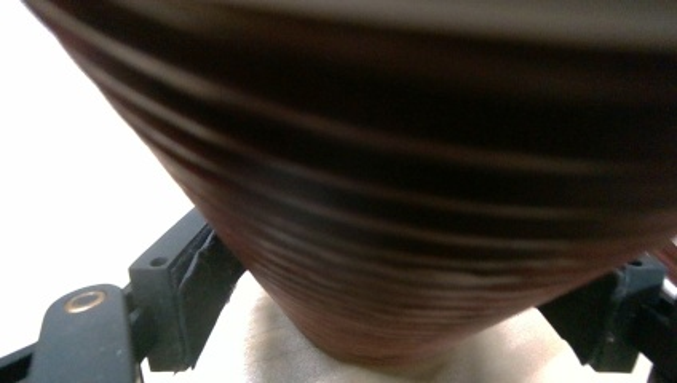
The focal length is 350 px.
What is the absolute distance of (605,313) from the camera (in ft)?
0.22

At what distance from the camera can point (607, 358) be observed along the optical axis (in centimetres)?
6.9

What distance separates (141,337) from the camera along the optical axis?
0.06 meters

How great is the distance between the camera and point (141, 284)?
6.3 cm

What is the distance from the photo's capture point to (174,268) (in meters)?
0.07

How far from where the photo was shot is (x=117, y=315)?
0.06 meters

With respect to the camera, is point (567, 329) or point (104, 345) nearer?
point (104, 345)

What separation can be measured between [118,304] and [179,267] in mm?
11

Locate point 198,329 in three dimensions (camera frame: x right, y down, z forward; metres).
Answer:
(-0.030, 0.029, 0.073)

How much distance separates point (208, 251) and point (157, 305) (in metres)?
0.01

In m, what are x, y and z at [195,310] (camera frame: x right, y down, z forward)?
(-0.029, 0.024, 0.071)

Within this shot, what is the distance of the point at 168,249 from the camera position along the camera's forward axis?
0.224 feet

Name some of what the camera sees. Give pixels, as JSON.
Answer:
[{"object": "cup wall", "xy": [415, 198]}]

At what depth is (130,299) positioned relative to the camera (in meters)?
0.06
